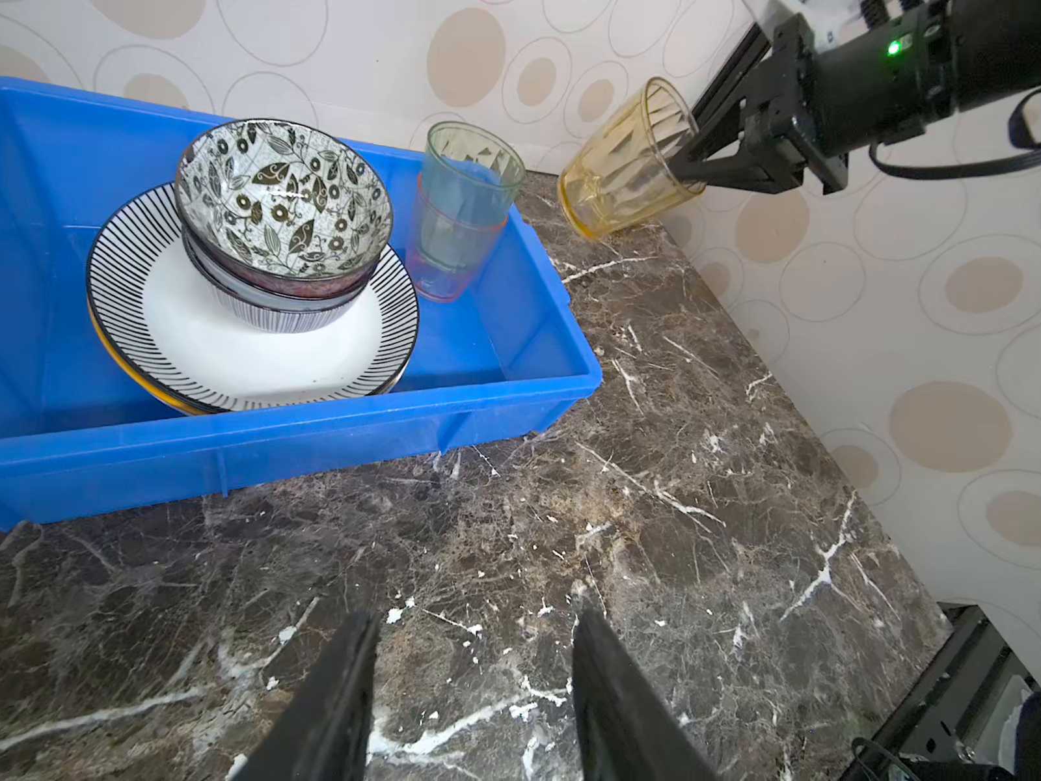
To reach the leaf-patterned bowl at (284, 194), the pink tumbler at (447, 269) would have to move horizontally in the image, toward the left.
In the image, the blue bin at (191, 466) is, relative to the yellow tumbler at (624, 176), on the left.
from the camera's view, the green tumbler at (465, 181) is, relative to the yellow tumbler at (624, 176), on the left.
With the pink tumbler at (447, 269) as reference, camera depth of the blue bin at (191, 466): closer.
